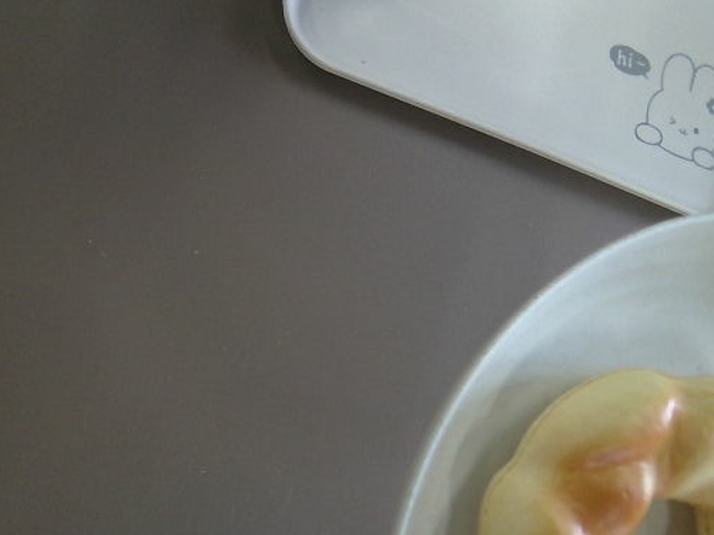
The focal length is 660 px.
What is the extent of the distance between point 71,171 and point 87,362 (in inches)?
3.50

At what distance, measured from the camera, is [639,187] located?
1.282 ft

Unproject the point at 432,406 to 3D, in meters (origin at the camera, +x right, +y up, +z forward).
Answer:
(0.040, -0.073, 0.349)

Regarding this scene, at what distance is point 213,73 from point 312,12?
0.061m

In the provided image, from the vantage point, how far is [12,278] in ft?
0.968

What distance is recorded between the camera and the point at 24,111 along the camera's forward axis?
0.988 ft

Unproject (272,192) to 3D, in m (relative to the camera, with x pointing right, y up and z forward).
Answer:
(-0.042, 0.037, 0.332)

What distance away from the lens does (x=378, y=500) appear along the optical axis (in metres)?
0.337

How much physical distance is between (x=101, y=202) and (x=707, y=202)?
0.345 m

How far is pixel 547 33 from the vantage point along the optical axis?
0.383 metres

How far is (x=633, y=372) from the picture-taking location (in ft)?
0.574

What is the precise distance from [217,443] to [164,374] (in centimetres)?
4.2

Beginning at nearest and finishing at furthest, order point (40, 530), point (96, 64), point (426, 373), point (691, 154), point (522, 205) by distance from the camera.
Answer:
point (40, 530) → point (96, 64) → point (426, 373) → point (522, 205) → point (691, 154)

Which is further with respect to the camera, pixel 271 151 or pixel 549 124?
pixel 549 124

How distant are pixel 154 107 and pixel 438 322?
0.180 m

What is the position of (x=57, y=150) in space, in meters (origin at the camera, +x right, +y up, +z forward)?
(-0.139, 0.054, 0.304)

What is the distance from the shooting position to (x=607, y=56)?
39.3 centimetres

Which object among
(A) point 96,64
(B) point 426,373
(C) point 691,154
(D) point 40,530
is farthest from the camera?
(C) point 691,154

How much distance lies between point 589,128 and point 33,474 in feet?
1.120

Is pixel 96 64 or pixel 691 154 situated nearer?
pixel 96 64

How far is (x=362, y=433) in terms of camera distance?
0.337 meters

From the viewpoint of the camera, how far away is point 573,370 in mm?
173
